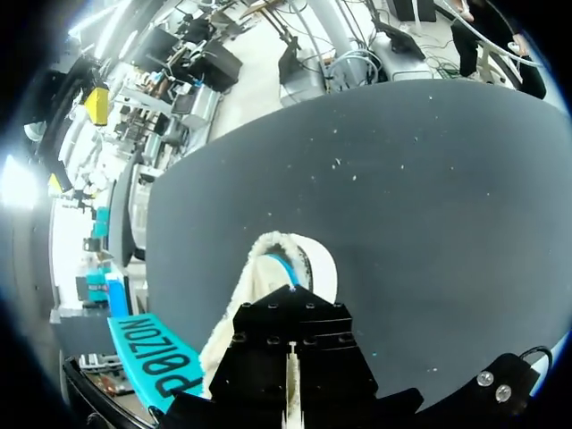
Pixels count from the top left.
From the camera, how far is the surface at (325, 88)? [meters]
0.775

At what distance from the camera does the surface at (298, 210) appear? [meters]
0.199

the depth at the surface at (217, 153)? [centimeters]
29.0

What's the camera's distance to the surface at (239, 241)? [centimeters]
23.7

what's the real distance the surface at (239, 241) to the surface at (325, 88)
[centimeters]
91.0

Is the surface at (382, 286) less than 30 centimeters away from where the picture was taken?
Yes.

